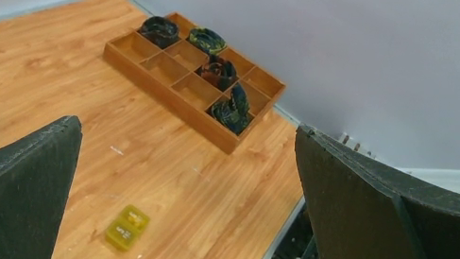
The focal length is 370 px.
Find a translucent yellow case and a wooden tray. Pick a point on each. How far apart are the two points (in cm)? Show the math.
Translucent yellow case: at (127, 228), depth ≈ 52.3 cm
Wooden tray: at (164, 74), depth ≈ 82.7 cm
Gap across the image ≈ 22.8 cm
Depth gap = 82.7 - 52.3 = 30.4 cm
Straight-line distance = √(gap across the image² + depth gap²) = √(22.8² + 30.4²) = 38.0 cm
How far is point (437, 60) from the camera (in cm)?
71.7
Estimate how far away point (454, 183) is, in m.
0.481
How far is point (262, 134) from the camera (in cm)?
79.6
